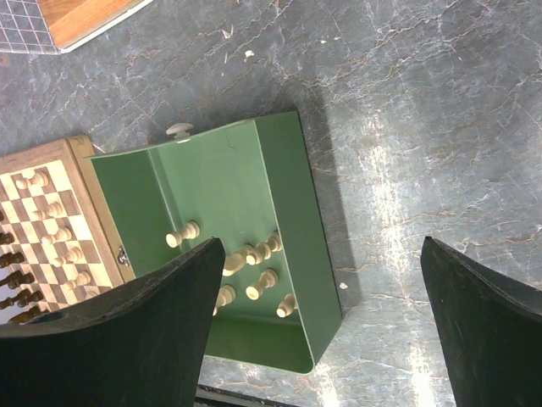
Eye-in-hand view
Is the tool tip closer to the board at pixel (54, 158) or the pale pawn at pixel (268, 275)? Answer in a sentence.

Weighing the board at pixel (54, 158) against the pale pawn at pixel (268, 275), the one closer to the hand is the pale pawn.

